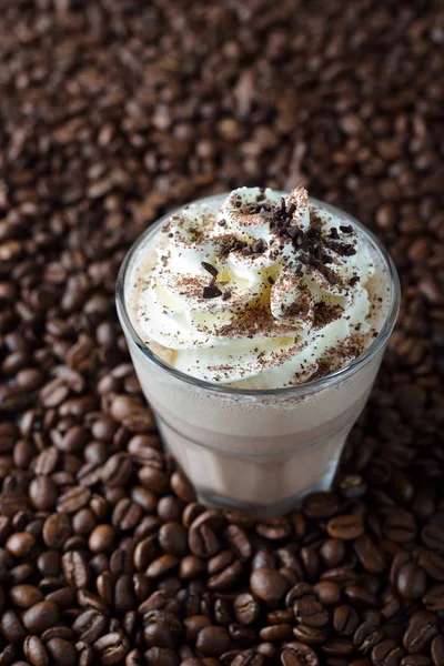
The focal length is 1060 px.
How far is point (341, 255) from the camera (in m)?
0.30
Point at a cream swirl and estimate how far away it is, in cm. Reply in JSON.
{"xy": [255, 291], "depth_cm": 29.9}
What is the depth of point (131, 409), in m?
0.37
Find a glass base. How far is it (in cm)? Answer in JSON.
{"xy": [259, 507], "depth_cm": 35.7}
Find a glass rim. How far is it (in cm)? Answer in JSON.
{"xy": [264, 391], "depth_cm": 28.6}
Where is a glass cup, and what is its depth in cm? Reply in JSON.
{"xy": [256, 421], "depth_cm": 29.8}
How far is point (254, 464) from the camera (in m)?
0.33
